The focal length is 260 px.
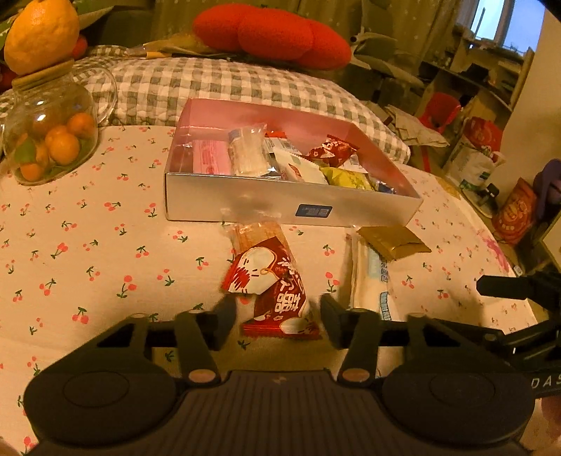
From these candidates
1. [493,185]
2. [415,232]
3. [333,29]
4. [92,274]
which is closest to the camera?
[92,274]

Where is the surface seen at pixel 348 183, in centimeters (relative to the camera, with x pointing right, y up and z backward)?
(7.5, 5.8, -26.7)

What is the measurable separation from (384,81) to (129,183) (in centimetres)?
201.9

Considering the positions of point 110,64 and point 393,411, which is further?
point 110,64

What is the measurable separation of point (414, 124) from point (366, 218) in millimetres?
1172

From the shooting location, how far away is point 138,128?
30.2cm

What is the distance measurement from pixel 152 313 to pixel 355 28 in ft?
7.131

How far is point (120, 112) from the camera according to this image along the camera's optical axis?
29.0 cm

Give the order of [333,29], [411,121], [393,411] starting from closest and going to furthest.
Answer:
[393,411]
[411,121]
[333,29]

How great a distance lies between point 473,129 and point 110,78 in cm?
183.7

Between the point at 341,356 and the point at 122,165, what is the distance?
283mm

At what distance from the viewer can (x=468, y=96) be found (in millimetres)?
1237

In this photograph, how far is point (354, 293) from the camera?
0.173 m

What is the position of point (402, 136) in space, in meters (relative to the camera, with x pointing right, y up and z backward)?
(0.614, 0.503, -1.113)

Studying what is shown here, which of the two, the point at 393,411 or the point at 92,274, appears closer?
the point at 393,411

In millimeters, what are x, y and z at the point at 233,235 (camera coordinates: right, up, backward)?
(-36, 2, -210)

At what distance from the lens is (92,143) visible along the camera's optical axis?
0.805 ft

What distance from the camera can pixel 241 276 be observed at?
15.8 centimetres

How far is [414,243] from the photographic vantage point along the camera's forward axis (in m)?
0.235

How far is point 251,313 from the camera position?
0.550 ft

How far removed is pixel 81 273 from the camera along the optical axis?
15.2 cm

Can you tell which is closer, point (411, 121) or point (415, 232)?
point (415, 232)

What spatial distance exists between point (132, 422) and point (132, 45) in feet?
2.914
